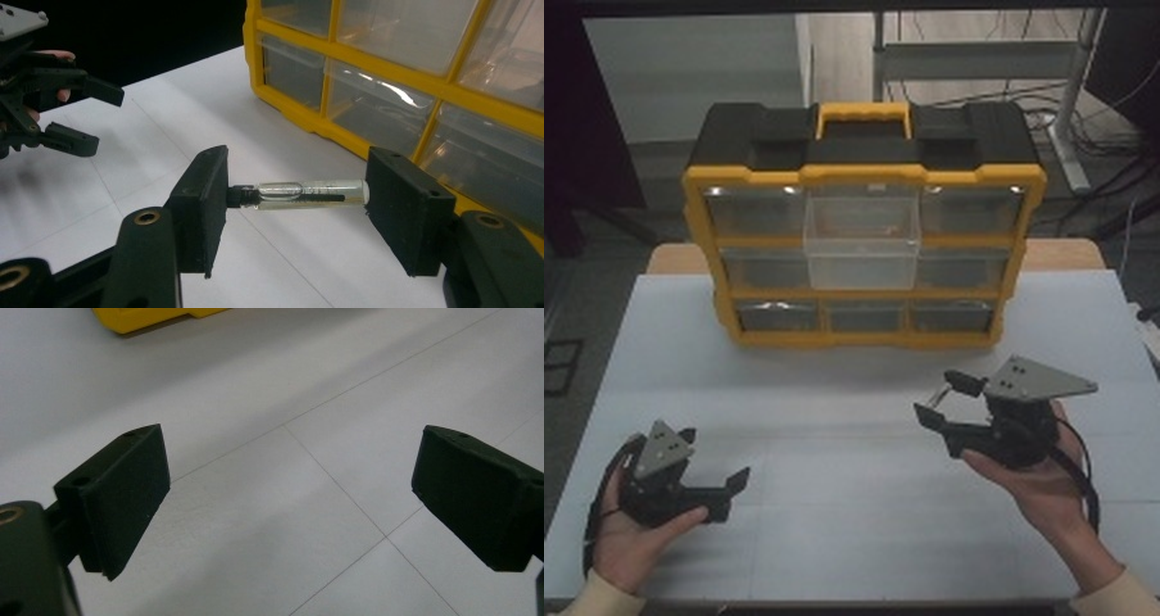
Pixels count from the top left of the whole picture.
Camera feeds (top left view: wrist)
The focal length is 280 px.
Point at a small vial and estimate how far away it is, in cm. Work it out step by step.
Position in the image: (308, 193)
Endpoints: (227, 197), (367, 192)
Span in the image = sqrt((367 - 227)**2 + (197 - 192)**2) = 140 px
Actual span ~ 4.3 cm
Distance = focal length * actual span / span in the image = 280 * 4.3 / 140 = 8.6 cm
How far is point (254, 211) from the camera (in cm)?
28.1
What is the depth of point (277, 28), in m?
0.336
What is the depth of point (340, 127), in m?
0.335
